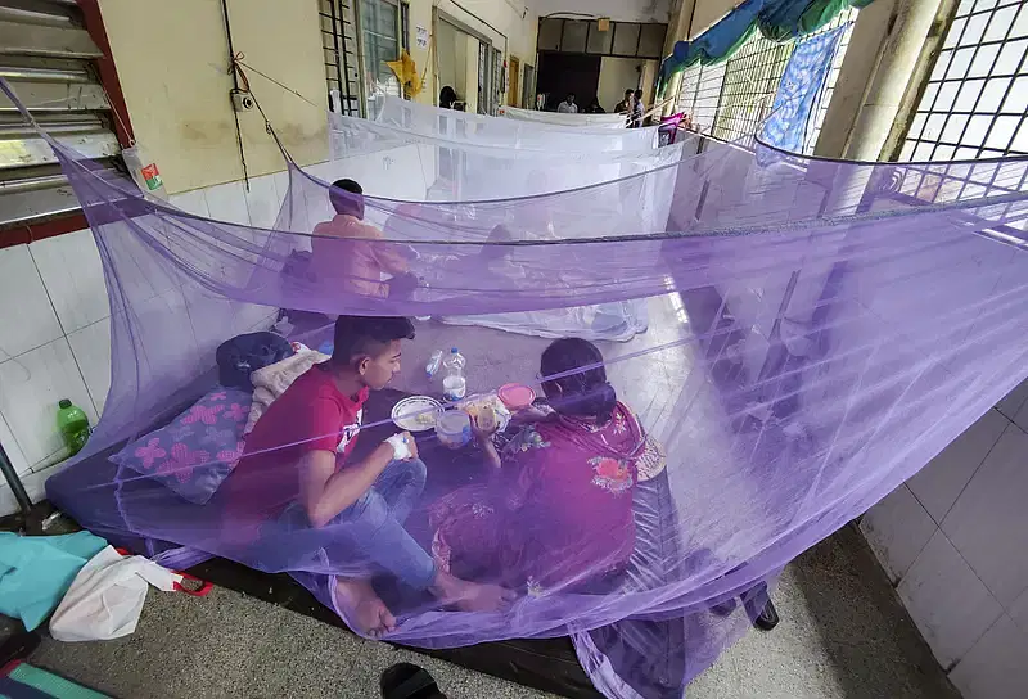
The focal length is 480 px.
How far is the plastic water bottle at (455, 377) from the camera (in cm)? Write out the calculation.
Edge pixels: (451, 347), (455, 400)
Real span across the view ~ 18.4 cm
Apparent span = sqrt((455 - 451)**2 + (400 - 347)**2) = 53 px
Distance = focal length * real span / apparent span = 480 * 18.4 / 53 = 166.6 cm
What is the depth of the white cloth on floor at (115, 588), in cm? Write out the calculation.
Edge pixels: (63, 642), (148, 559)
Real span across the view ~ 29.2 cm
Apparent span = sqrt((148 - 63)**2 + (642 - 559)**2) = 119 px
Distance = focal length * real span / apparent span = 480 * 29.2 / 119 = 117.8 cm
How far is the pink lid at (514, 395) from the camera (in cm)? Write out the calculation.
Edge pixels: (498, 396), (535, 396)
Real span across the view ~ 10.5 cm
Apparent span = 535 - 498 = 37 px
Distance = focal length * real span / apparent span = 480 * 10.5 / 37 = 136.2 cm
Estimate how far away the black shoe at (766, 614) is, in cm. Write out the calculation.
Edge pixels: (773, 601), (757, 628)
Real span across the view ~ 8.3 cm
Apparent span = sqrt((773 - 757)**2 + (628 - 601)**2) = 31 px
Distance = focal length * real span / apparent span = 480 * 8.3 / 31 = 128.5 cm
